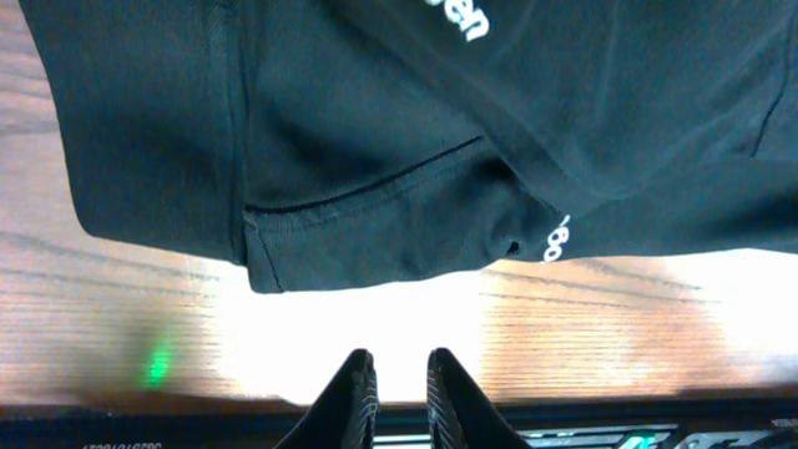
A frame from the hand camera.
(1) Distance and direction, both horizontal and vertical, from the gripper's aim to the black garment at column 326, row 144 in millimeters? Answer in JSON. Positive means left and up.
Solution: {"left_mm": 26, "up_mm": 35}
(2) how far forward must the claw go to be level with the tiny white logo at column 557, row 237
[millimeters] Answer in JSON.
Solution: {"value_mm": 86}
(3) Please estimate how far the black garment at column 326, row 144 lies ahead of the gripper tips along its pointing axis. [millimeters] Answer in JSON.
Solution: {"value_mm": 71}
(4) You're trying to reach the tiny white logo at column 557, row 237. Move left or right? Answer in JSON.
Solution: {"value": "right"}
